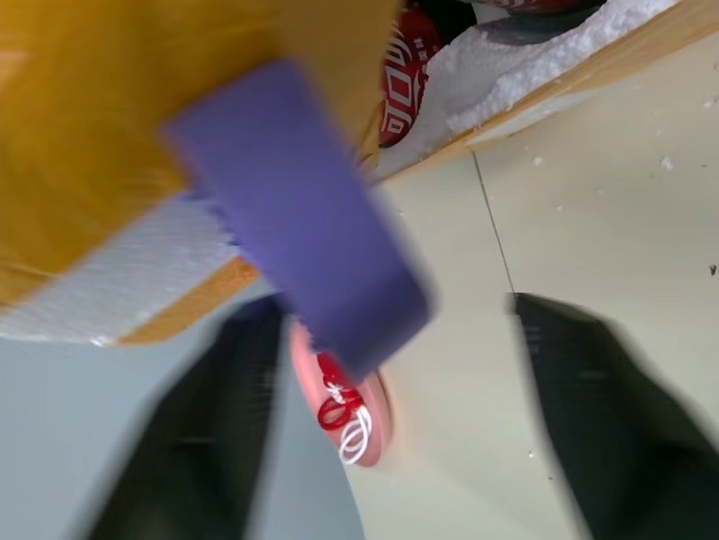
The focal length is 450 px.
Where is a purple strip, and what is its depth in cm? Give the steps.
Location: (297, 214)
Edge pixels: (225, 89), (388, 356)
Span in pixels = sqrt((388 - 225)^2 + (356 - 89)^2) = 313 px
Actual span: about 5.2 cm
Depth = focal length * actual span / span in pixels = 450 * 5.2 / 313 = 7.5 cm
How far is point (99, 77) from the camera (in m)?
0.064
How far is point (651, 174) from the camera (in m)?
0.196
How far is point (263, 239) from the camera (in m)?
0.070
